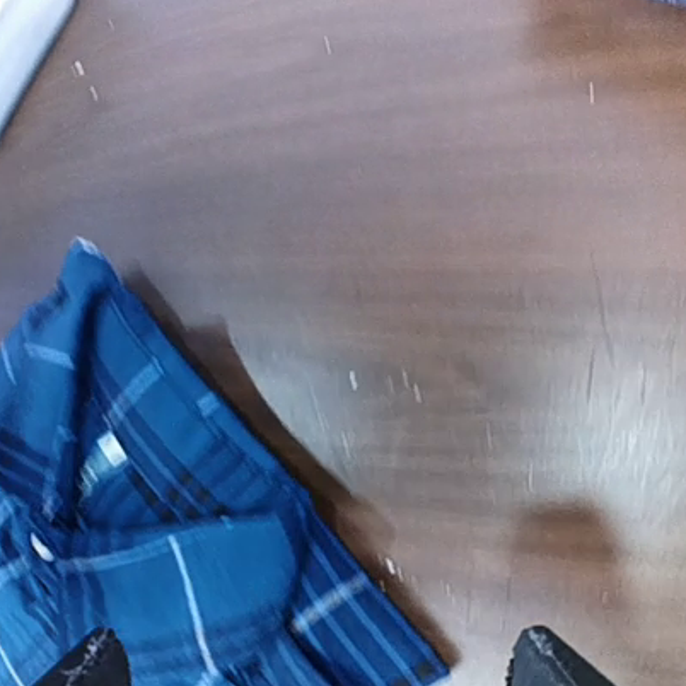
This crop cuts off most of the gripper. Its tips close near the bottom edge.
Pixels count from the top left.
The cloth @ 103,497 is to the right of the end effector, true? no
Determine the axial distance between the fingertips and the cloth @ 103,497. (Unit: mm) around 123mm
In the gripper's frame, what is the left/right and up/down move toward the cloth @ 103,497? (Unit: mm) left: 89mm, down: 58mm
